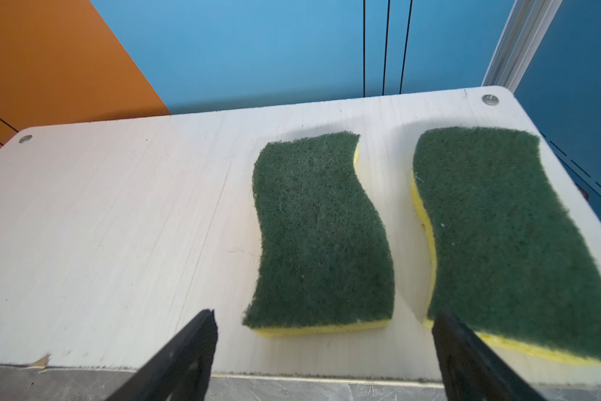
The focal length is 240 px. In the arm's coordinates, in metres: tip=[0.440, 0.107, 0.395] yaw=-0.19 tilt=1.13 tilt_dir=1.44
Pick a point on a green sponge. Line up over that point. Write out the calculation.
Green sponge: pixel (325, 283)
Going straight down, the gripper lands at: (329, 328)
Gap right in the picture ≈ -0.001 m
Gap up in the picture ≈ 0.017 m
Picture right, in the arm's axes = (cos(yaw), sin(yaw)) = (cos(-0.19), sin(-0.19)) = (0.982, -0.189)
Picture up, in the arm's axes = (-sin(yaw), cos(yaw)) = (0.189, 0.982)
Move = gap right * picture right + gap up * picture up = -0.001 * (0.982, -0.189) + 0.017 * (0.189, 0.982) = (0.002, 0.017) m
Target = tip + move = (0.440, 0.107) + (0.002, 0.017) = (0.442, 0.124) m
Distance to move = sqrt(0.002^2 + 0.017^2) = 0.017 m
Lined up already (within 0.02 m)? 0.017 < 0.02, so yes
